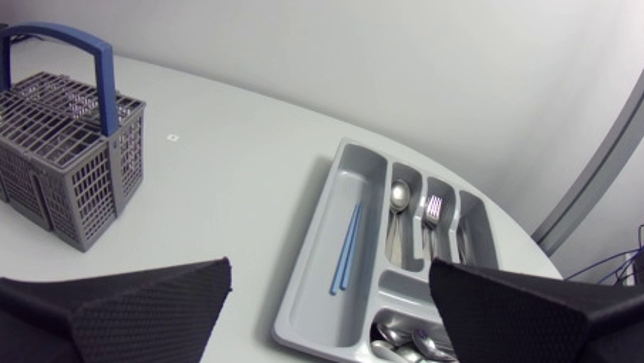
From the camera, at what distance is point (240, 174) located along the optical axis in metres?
0.475

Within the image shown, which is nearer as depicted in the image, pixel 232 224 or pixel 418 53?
pixel 232 224

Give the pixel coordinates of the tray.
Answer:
(312,265)

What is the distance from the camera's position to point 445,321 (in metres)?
0.097

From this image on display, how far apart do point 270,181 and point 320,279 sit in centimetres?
18.0

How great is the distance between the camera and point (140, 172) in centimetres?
38.2

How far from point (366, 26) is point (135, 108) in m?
0.490

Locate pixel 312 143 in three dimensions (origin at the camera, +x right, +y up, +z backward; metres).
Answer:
(-0.019, 0.073, -0.611)

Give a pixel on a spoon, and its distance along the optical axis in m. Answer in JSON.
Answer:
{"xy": [400, 208], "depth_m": 0.512}

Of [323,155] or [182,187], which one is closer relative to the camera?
[182,187]

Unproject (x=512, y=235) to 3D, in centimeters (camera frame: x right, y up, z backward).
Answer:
(39.4, -11.2, -58.2)

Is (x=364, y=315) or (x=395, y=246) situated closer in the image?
(x=364, y=315)

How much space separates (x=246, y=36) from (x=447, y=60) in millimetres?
444

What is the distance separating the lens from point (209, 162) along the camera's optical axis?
472 millimetres

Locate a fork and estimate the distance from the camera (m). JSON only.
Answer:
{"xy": [432, 215], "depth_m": 0.525}

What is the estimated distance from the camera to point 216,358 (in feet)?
0.847

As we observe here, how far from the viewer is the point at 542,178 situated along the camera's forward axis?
0.773m

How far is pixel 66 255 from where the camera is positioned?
0.271 meters

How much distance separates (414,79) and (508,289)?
67.6cm

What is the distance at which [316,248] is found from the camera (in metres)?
0.405
